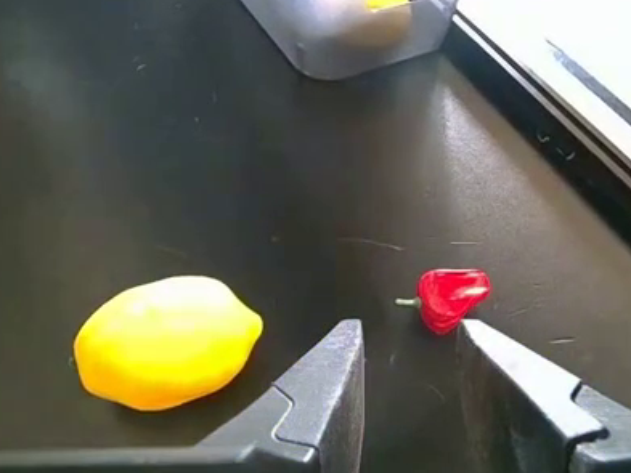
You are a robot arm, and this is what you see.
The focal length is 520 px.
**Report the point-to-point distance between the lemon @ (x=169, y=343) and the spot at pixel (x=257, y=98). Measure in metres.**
Approx. 0.201 meters.

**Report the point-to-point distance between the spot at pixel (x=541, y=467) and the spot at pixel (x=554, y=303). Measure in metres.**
Approx. 0.222 meters.

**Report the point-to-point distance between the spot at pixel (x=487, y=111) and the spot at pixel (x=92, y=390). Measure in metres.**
Approx. 0.291 meters.

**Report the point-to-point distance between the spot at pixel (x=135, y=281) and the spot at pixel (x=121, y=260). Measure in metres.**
Approx. 0.015 meters.

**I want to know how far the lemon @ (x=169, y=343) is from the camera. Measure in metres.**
Approx. 0.198 meters.

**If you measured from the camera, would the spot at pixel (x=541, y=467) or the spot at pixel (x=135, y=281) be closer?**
The spot at pixel (x=541, y=467).

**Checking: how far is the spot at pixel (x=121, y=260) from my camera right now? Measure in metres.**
Approx. 0.271 meters.

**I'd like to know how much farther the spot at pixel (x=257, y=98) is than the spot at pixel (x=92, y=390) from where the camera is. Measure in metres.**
Approx. 0.146 meters.

